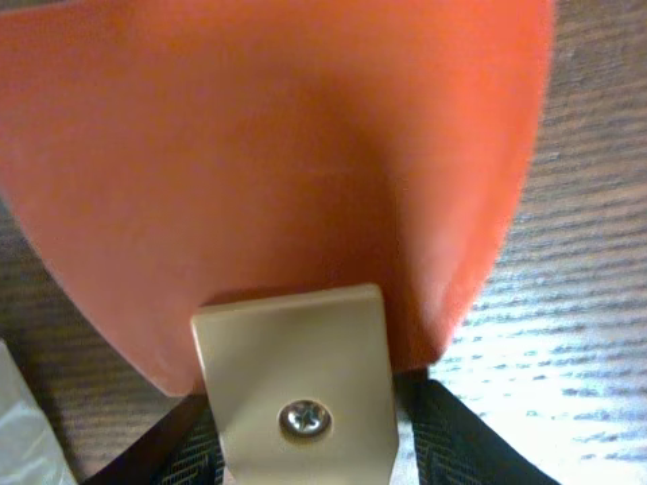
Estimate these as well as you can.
For this image, determine the depth of the orange-bladed scraper located at column 268, row 160. Report lengths in cm. Number only.

8.3

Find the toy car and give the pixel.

can't see any toy car

